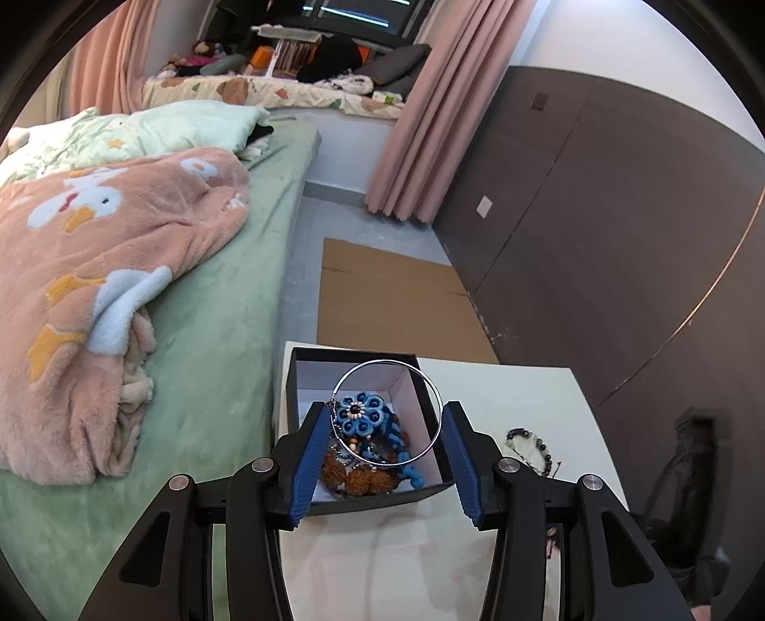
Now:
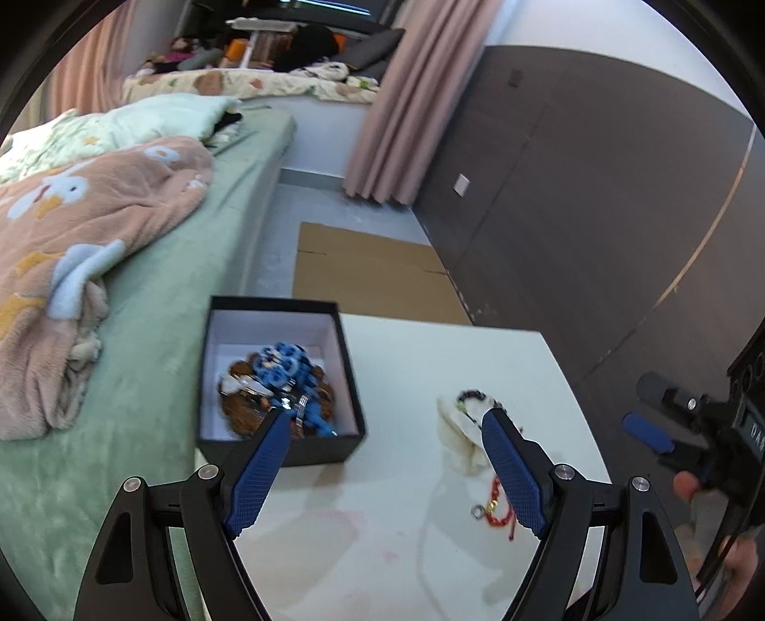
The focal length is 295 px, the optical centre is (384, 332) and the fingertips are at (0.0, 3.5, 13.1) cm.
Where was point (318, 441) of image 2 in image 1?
[410, 492]
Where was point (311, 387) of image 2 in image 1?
[396, 435]
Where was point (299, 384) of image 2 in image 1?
[382, 433]
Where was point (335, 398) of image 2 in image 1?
[411, 445]
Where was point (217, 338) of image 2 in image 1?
[293, 385]
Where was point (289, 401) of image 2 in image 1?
[372, 448]
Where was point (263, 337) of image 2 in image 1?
[338, 384]
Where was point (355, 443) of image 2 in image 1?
[440, 489]
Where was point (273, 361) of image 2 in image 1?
[358, 412]
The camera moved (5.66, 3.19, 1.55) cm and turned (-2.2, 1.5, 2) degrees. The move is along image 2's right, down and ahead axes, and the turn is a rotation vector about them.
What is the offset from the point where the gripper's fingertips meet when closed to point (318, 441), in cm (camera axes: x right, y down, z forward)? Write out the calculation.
Same point in image 1: (410, 492)
Lens distortion: too large to triangulate
Depth ≈ 15.8 cm
Right of the camera ≈ -3.8 cm
Down from the camera ≈ 6.2 cm
From the fingertips = (right, down, depth) - fingertips = (-3.8, 6.2, 15.8) - (0.0, 3.5, 13.1) = (-3.8, 2.7, 2.7) cm
Between the fingers? no
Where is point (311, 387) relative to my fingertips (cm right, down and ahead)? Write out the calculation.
Same point in image 1: (396, 435)
Lens distortion: small
Without the rotation = (396, 435) rotated by (2.2, -1.5, -2) degrees = (392, 422)
Parallax in x = 392 - 311 = 81 px
Pixels from centre = 392 - 384 = 8 px
Depth = (focal length × move right - pixels from centre × move ahead) / parallax = (295 × 5.66 - 8 × 1.55) / 81 = (1669.7 - 12.4) / 81 = 1657.3 / 81 = 20.5 cm
Right of the camera ≈ -5.3 cm
Down from the camera ≈ 3.9 cm
From the fingertips = (right, down, depth) - fingertips = (-5.3, 3.9, 20.5) - (0.0, 3.5, 13.1) = (-5.3, 0.4, 7.4) cm
Between the fingers? no
